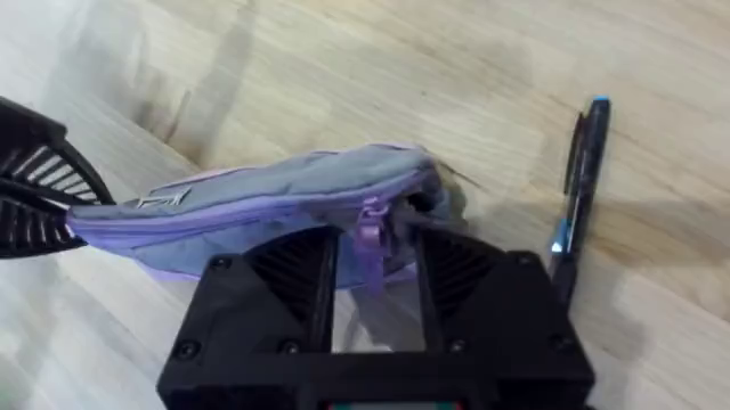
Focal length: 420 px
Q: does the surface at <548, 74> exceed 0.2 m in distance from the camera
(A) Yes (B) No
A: A
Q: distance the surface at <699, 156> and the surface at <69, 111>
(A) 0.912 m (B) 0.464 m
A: B
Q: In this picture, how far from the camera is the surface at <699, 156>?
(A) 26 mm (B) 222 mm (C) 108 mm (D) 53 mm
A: B
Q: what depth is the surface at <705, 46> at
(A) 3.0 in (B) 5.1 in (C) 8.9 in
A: C
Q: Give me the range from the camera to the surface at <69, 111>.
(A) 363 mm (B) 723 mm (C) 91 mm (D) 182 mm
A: A
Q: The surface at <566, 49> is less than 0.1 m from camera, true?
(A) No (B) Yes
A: A
